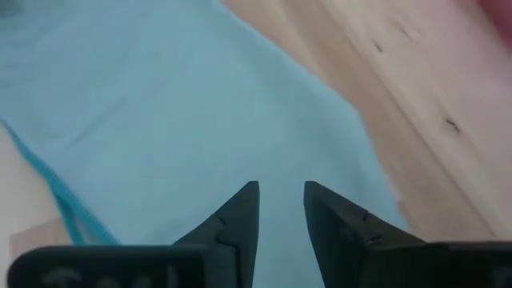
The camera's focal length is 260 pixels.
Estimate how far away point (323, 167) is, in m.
0.16
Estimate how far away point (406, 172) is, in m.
0.16
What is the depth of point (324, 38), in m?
0.20
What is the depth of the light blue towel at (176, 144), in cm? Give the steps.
Actual span ≈ 23.6 cm
Edge pixels: (18, 144), (370, 144)
Apparent span = 370 - 18 = 352 px
Distance from the camera = focal length * actual span / apparent span = 260 * 23.6 / 352 = 17.4 cm
